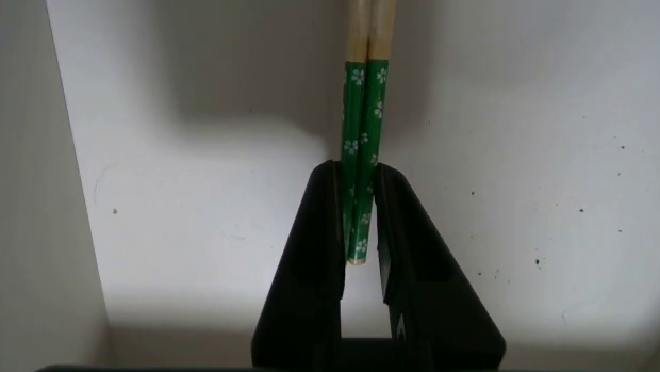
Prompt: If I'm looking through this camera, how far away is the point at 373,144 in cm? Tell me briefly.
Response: Around 12.0 centimetres.

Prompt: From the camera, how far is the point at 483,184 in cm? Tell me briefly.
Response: Roughly 15.3 centimetres.

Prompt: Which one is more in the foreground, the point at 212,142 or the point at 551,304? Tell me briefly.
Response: The point at 212,142, I think.

